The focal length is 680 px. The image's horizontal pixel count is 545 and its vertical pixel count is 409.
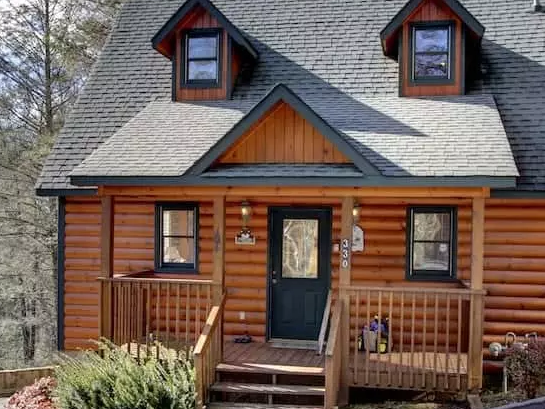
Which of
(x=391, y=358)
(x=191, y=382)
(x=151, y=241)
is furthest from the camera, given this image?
(x=151, y=241)

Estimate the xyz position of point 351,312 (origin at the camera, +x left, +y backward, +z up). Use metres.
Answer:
(-1.30, -11.49, -1.81)

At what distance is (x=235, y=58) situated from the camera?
13.4 metres

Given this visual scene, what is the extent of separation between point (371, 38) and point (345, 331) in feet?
21.8

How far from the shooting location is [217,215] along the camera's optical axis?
33.1 feet

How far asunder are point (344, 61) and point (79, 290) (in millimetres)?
6694

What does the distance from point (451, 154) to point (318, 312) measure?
348 cm

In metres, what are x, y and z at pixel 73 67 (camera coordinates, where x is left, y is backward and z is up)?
(6.12, -20.35, 4.23)

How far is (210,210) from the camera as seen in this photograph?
11.9 meters

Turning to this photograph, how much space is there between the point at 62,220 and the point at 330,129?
543 centimetres

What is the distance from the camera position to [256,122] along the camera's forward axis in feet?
33.5

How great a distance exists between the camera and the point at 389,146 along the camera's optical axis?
34.0ft

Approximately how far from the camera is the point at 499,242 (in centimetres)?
1126

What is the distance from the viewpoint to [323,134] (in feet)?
32.6

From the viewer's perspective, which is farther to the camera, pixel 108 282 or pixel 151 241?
pixel 151 241

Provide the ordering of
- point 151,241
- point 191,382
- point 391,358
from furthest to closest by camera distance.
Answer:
point 151,241 → point 391,358 → point 191,382

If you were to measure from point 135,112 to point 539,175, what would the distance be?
23.6ft

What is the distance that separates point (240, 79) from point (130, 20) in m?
3.65

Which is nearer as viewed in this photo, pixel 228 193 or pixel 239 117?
pixel 228 193

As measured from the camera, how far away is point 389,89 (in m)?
12.8

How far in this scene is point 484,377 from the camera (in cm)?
1104

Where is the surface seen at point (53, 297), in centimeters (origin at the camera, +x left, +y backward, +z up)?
(725, -2161, -308)
